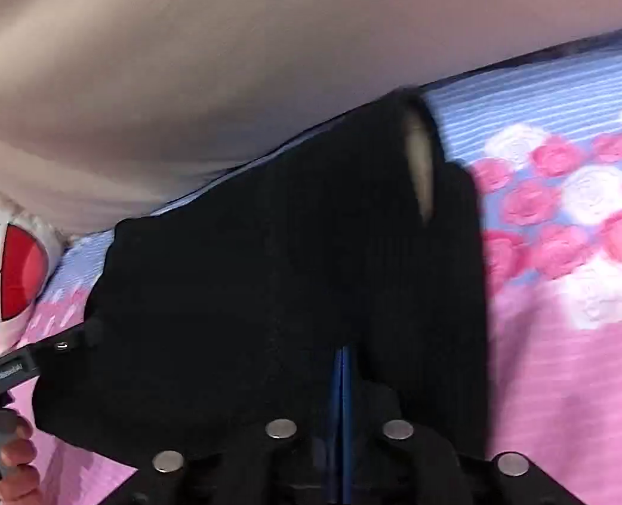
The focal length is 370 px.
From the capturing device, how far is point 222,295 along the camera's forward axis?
0.228 m

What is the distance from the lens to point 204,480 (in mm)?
72

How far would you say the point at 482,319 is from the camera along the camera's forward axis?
0.457ft

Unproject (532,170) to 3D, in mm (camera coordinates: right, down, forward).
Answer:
(117, -45, 167)

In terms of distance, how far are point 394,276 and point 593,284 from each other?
8.9cm

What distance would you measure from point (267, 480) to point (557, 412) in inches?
4.18

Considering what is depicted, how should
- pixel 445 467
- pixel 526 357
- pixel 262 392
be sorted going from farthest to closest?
pixel 262 392, pixel 526 357, pixel 445 467

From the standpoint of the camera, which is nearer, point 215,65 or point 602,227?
point 602,227

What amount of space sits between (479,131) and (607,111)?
8.5 centimetres

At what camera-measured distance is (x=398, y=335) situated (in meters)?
0.145

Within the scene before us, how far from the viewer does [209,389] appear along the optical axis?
20.2 cm

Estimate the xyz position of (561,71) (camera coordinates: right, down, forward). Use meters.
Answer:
(0.160, -0.122, 0.178)

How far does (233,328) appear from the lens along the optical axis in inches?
8.40

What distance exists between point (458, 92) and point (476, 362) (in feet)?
0.602

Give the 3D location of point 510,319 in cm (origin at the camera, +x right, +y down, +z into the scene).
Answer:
(8.3, 2.8, 13.6)

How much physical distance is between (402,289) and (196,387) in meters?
0.140

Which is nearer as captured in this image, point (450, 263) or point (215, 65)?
point (450, 263)

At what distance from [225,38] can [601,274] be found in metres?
0.237

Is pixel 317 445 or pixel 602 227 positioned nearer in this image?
pixel 317 445

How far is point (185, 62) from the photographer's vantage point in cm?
20.7

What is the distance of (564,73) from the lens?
176mm

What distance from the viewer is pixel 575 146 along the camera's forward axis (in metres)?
0.156

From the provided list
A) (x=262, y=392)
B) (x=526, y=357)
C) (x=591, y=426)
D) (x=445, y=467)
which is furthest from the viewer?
(x=262, y=392)
